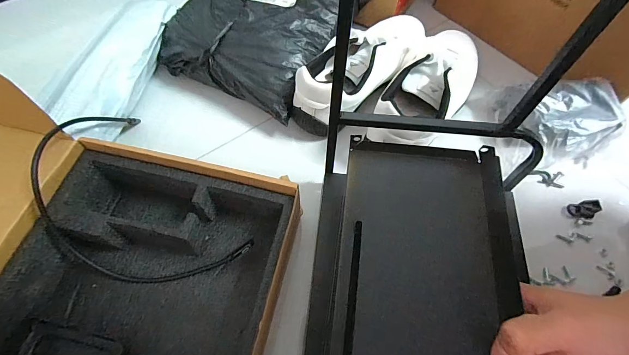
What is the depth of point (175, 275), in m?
0.301
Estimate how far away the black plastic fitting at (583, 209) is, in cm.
40.6
